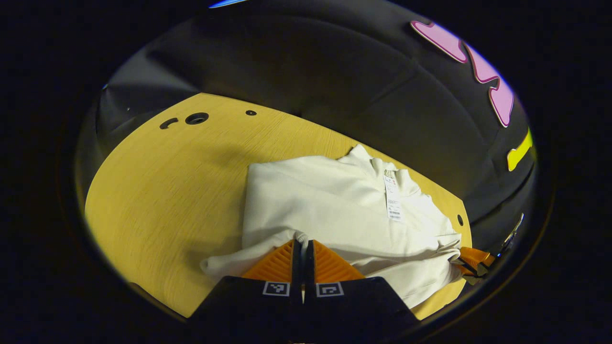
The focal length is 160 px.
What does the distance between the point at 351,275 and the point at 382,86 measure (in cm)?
30.0

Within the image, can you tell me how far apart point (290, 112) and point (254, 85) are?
0.394 feet

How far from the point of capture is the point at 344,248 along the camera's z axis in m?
0.159

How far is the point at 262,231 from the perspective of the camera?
14.5cm

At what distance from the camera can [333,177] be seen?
23.4cm

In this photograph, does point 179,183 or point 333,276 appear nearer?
point 333,276

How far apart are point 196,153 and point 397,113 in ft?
1.261

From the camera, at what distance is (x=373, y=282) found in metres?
0.059

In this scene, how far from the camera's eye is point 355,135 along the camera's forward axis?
1.152 ft

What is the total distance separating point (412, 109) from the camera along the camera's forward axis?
0.730ft

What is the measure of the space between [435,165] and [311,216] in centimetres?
37.5

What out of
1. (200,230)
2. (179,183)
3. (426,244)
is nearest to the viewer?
(200,230)

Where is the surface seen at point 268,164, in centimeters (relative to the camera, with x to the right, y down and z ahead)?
(-5.1, -1.5, 20.8)

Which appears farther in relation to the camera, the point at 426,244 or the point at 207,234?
the point at 426,244

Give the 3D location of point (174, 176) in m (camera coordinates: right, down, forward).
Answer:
(-0.193, 0.003, 0.164)

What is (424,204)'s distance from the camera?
26.3 cm

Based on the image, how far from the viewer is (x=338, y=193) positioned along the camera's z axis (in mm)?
213

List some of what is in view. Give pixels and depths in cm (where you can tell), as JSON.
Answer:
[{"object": "wooden table", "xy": [162, 191]}, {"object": "cream garment", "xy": [334, 200], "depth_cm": 20.0}]
